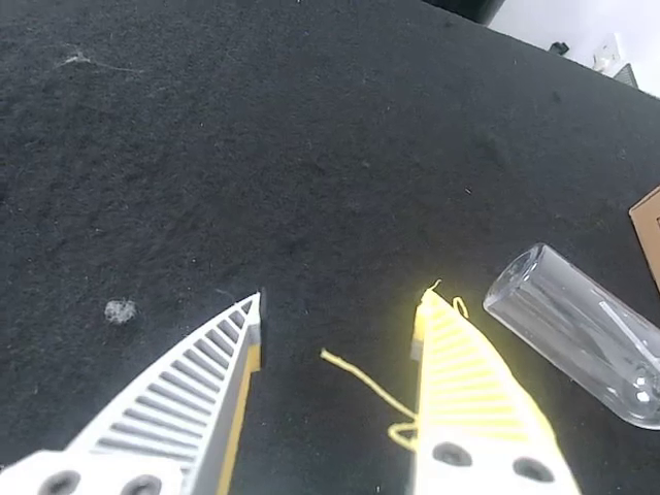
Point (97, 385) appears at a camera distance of 17.7 cm.
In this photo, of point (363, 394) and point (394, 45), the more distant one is point (394, 45).
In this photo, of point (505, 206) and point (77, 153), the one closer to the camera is point (77, 153).
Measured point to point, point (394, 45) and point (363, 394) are 25.3 cm apart.
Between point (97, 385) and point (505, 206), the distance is 23.4 cm.
